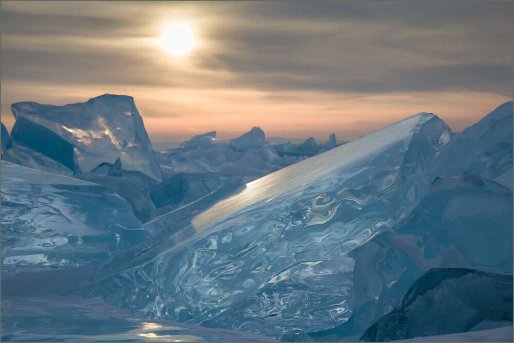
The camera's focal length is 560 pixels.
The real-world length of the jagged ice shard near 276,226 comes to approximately 1.45 meters.
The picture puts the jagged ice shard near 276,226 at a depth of 1.99 meters.
